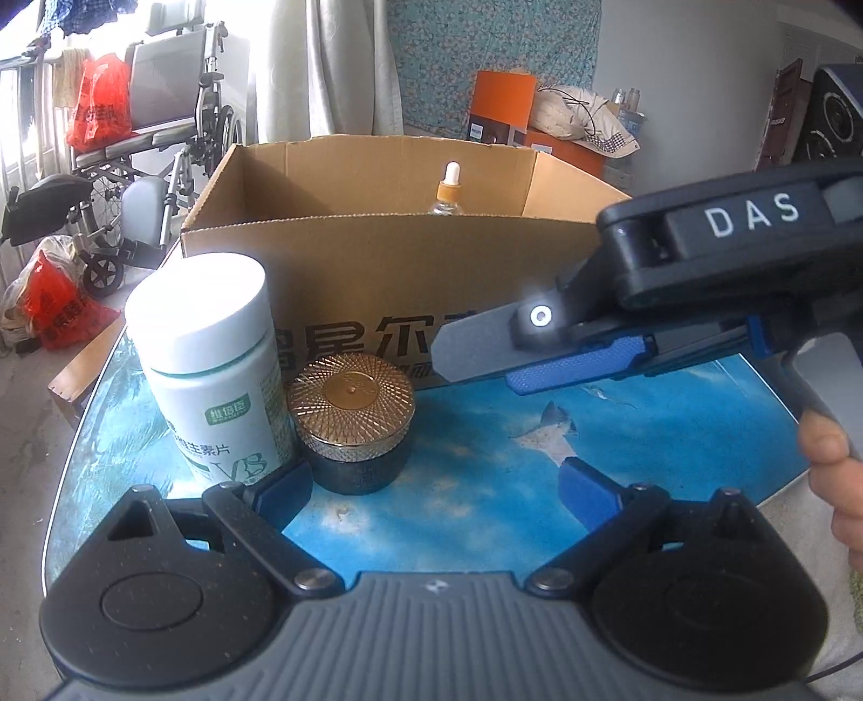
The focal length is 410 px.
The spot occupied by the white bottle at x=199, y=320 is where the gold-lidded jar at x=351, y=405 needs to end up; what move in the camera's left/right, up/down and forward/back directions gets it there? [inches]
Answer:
Left by 1.4 inches, up by 1.2 inches, back by 2.7 inches
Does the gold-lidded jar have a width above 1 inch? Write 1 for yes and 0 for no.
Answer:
1
